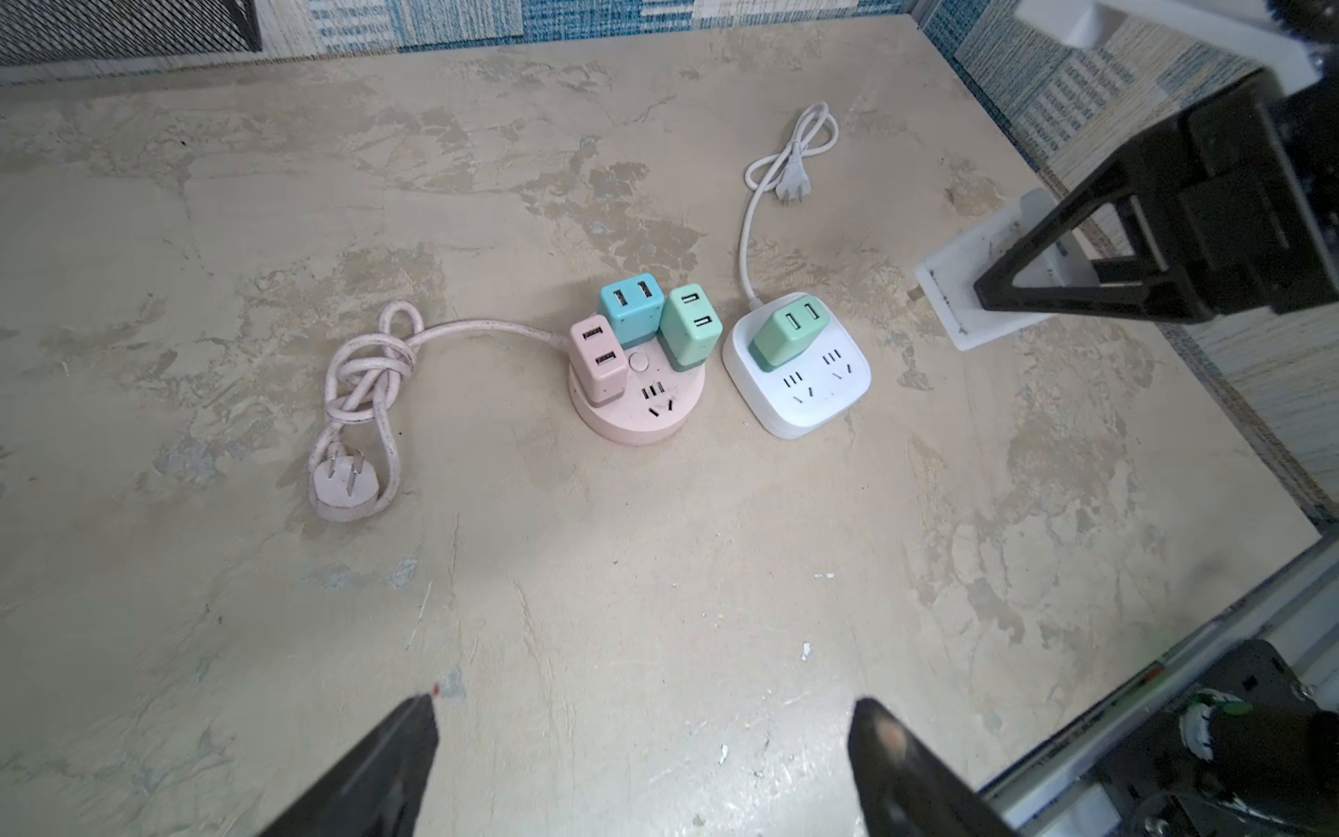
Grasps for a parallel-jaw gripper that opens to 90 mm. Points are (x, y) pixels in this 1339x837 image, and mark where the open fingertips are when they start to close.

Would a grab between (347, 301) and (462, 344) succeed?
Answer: No

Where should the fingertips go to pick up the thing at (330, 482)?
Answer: [[374, 323], [430, 386]]

